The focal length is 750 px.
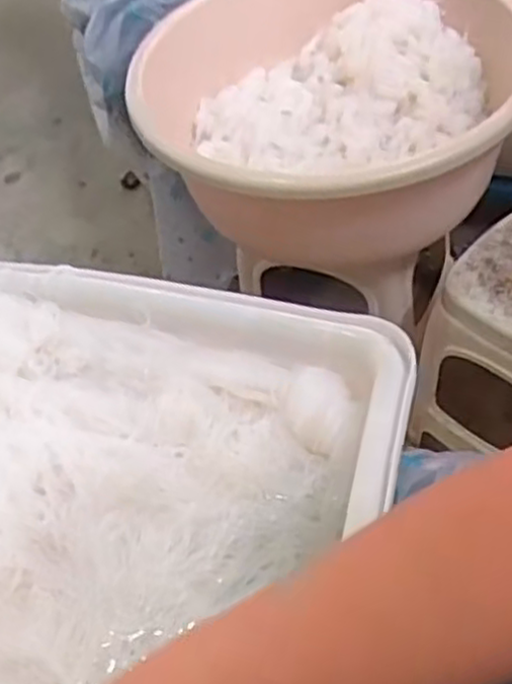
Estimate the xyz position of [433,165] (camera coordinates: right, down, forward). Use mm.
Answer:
(175, -168, 758)

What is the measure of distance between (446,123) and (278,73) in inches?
9.41

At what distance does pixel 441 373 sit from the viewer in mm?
939

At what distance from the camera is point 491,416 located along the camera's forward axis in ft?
3.07

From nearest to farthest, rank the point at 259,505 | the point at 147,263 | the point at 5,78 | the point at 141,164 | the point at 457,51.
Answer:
the point at 259,505 < the point at 457,51 < the point at 141,164 < the point at 147,263 < the point at 5,78

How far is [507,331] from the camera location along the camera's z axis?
811mm

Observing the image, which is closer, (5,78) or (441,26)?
(441,26)

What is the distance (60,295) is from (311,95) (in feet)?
1.57

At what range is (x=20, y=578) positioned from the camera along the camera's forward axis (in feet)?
1.69

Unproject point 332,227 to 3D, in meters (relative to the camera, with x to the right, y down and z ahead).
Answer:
(0.084, -0.118, 0.831)

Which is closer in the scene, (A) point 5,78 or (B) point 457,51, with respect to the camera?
(B) point 457,51

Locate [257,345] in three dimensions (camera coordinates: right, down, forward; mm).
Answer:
(2, 4, 612)

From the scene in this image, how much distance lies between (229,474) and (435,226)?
46.8 cm

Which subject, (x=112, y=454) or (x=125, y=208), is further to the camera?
(x=125, y=208)

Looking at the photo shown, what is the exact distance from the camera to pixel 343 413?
1.832 feet

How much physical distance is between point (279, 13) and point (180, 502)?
728 mm

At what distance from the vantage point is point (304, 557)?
20.51 inches

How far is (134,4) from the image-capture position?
1097mm

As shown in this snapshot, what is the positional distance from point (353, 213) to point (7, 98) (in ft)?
3.81

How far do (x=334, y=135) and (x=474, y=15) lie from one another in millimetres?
239

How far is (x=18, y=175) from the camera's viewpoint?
5.404 feet

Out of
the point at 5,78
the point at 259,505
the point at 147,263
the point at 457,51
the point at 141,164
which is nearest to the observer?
the point at 259,505

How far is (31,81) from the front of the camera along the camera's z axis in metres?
1.72
